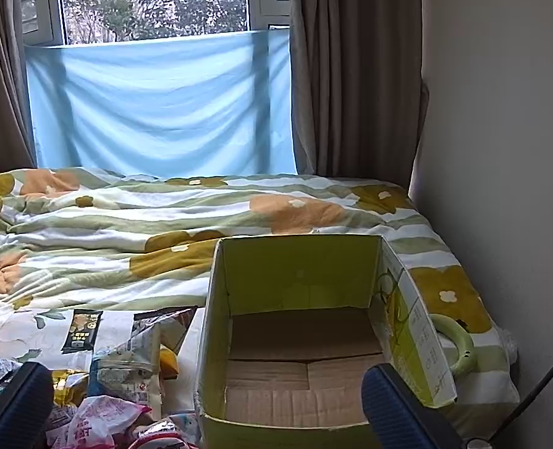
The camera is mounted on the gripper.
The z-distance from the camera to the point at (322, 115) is 1531 millimetres.
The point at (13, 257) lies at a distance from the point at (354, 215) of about 1129 millimetres.
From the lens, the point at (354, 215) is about 1225 millimetres away.
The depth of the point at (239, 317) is 576 millimetres.
